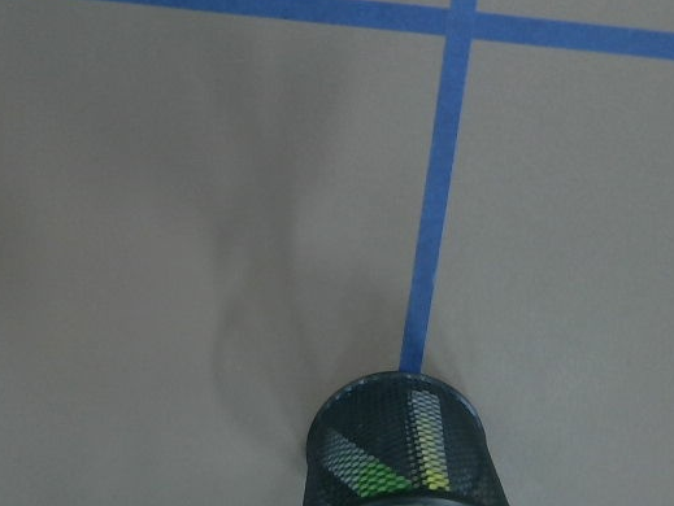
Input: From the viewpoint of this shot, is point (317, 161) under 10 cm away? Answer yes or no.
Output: no
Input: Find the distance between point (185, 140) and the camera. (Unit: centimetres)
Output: 24.6 cm
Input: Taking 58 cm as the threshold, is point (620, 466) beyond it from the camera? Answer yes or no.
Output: no
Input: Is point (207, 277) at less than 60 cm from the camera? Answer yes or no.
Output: yes
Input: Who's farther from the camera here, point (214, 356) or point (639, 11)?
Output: point (214, 356)
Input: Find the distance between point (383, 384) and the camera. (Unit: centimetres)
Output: 25.9 cm
